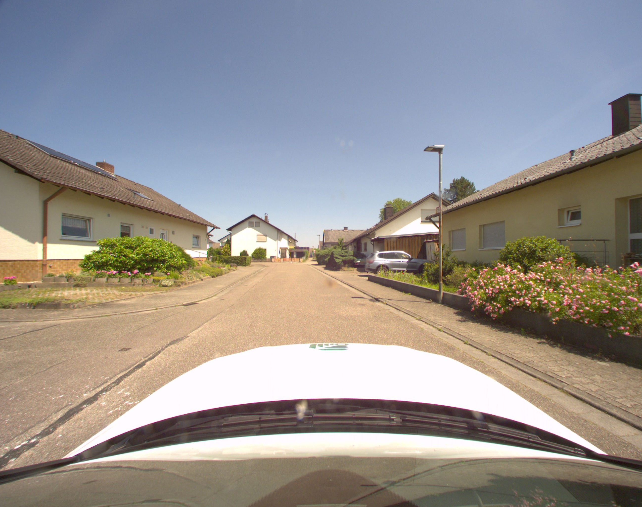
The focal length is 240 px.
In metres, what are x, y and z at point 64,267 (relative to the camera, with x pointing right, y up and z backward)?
(-11.29, -0.62, -10.85)

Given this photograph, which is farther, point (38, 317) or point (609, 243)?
point (609, 243)

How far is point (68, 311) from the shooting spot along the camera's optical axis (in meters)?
6.67

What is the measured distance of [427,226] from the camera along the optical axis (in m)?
22.2

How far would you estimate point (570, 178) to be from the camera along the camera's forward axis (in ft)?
24.7

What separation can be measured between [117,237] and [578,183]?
2030cm

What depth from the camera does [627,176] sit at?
612 cm

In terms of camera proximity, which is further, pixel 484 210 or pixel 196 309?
pixel 484 210

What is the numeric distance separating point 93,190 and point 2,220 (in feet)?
10.3

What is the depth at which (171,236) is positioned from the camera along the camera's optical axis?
1843cm

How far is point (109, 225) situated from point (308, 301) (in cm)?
1241

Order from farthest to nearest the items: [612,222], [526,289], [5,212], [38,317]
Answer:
[5,212] > [612,222] > [38,317] > [526,289]

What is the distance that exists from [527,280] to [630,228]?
4818 millimetres

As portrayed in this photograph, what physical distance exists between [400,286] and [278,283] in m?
6.41

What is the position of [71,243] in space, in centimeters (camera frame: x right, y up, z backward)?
(-1125, 45, -1112)

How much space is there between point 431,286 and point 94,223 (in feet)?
52.3

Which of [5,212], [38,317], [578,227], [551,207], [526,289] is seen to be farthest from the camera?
[5,212]

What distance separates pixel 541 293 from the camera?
449 centimetres

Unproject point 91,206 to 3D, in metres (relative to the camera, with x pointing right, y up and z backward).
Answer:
(-11.29, 2.27, -12.08)

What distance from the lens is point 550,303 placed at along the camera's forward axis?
166 inches

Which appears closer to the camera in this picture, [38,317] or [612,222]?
[38,317]

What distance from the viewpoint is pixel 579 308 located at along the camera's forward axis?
3784mm

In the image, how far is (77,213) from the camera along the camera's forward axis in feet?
37.5
